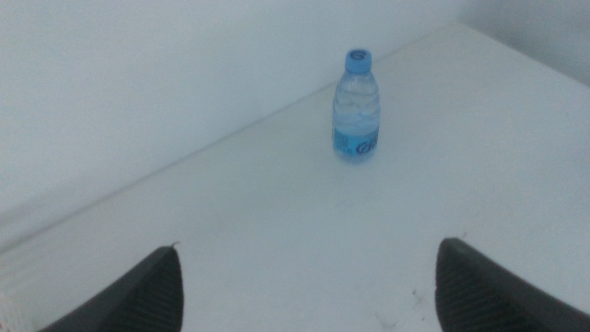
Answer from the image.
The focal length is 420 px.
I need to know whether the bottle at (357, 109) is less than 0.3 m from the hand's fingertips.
No

